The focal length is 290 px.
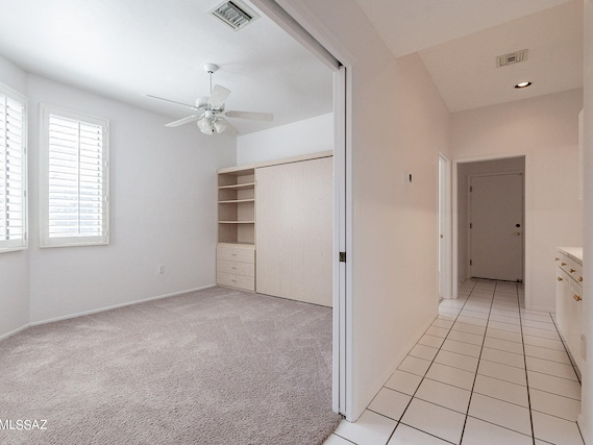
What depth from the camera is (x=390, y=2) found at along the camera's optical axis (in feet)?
5.71

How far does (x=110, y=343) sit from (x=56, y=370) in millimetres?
511

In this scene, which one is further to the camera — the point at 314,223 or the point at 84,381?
the point at 314,223

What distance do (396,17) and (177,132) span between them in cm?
359

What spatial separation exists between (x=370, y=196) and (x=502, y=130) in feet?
10.9

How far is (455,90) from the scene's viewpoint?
11.8 ft

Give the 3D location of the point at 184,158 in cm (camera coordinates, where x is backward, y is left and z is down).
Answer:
(-457, 179, -101)

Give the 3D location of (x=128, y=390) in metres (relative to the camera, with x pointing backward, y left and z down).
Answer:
(-1.91, 1.13, 1.13)

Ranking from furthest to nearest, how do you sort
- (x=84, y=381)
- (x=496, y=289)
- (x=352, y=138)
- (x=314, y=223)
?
(x=496, y=289) → (x=314, y=223) → (x=84, y=381) → (x=352, y=138)

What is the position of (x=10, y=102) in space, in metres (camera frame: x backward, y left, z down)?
(-2.77, 2.81, -1.18)

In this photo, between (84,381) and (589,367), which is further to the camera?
(84,381)

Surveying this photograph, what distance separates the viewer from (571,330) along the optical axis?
7.59 ft

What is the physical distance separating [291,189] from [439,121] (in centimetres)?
211

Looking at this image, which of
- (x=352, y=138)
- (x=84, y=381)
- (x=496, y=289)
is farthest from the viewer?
(x=496, y=289)

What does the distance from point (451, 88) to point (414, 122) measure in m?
1.30

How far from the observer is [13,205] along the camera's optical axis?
2810mm

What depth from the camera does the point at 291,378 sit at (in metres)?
2.08

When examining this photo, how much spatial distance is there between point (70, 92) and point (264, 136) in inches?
108

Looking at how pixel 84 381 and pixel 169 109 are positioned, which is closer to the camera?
pixel 84 381

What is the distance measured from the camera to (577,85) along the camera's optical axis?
3.51 m

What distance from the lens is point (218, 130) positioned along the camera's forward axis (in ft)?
10.7

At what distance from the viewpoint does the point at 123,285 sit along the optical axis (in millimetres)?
3821

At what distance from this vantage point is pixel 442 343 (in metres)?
2.76
